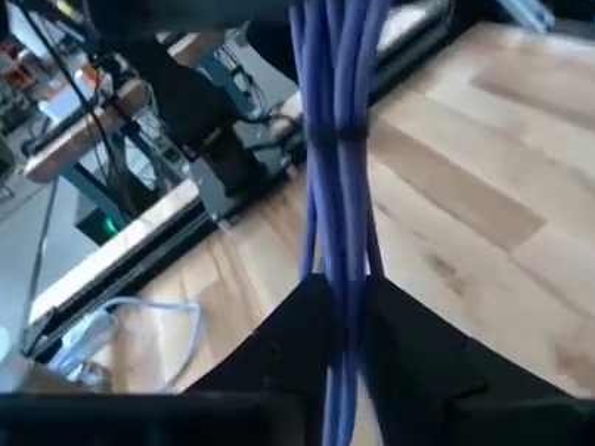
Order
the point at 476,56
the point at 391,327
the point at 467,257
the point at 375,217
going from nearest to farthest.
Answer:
the point at 391,327 → the point at 467,257 → the point at 375,217 → the point at 476,56

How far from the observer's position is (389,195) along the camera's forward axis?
0.484 m

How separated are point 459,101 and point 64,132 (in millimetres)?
1445

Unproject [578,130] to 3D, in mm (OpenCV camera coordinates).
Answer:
(242, -80, 403)

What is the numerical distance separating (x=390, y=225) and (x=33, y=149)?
1572 mm

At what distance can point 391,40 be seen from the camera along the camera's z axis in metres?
0.657

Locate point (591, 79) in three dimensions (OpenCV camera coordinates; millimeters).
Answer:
(274, -134, 434)

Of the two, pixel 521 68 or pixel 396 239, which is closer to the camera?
pixel 396 239

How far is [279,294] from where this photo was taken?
1.563ft

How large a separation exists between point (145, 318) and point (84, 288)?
150 mm

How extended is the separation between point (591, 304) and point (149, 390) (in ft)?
1.349

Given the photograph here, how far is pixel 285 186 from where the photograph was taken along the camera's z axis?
605 millimetres

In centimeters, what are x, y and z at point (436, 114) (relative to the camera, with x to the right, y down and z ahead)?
(15.6, -12.2, 53.3)

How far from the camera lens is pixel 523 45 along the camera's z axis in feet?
1.733

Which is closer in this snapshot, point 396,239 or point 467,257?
point 467,257

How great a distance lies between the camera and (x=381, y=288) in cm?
9.6

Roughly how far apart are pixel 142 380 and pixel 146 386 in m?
0.013

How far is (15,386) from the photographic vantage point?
1.550 feet

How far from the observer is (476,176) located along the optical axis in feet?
1.427

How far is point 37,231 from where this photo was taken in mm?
3942

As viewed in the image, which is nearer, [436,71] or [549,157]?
[549,157]

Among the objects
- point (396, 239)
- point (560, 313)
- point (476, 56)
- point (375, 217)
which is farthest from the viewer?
point (476, 56)

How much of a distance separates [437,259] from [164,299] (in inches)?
13.41
